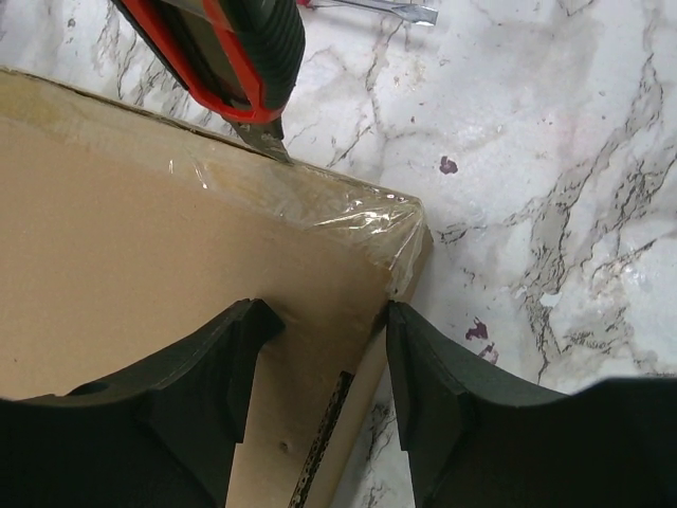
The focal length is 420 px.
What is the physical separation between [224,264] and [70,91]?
0.381 ft

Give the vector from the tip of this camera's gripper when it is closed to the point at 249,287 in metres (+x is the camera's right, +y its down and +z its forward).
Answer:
(-0.028, -0.008, 0.005)

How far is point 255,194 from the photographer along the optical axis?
158mm

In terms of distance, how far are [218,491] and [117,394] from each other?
0.046 metres

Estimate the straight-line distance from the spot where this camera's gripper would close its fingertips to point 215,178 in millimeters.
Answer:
68

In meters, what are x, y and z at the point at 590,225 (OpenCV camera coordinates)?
(0.109, -0.014, 0.179)

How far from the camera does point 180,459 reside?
2.96 inches

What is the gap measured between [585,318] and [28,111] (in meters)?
0.269

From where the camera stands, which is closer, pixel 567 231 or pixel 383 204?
pixel 383 204

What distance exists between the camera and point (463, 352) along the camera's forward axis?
0.095 m

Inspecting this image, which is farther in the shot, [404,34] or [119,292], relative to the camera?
[404,34]

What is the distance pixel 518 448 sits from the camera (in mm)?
49

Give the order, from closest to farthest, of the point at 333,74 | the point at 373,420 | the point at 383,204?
the point at 383,204 < the point at 373,420 < the point at 333,74

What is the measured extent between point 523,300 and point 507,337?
1.8 centimetres

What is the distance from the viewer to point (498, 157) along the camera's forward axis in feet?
0.635

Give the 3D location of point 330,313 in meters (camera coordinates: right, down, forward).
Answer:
(-0.004, 0.019, 0.145)

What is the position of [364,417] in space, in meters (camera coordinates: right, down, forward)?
(0.010, 0.074, 0.194)

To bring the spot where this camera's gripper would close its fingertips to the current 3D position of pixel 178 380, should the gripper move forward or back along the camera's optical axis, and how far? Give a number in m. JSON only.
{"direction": "back", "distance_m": 0.072}

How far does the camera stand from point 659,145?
0.577ft

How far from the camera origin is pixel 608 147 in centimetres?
18.1

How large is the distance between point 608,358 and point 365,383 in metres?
0.103

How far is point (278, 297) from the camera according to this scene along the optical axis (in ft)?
0.493

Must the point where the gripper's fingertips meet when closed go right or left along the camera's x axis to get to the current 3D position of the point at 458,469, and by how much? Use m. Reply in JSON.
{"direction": "right", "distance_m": 0.025}

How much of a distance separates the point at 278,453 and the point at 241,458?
0.014 metres

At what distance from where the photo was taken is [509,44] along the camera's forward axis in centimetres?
19.8

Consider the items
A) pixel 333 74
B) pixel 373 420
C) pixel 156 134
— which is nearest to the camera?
pixel 156 134
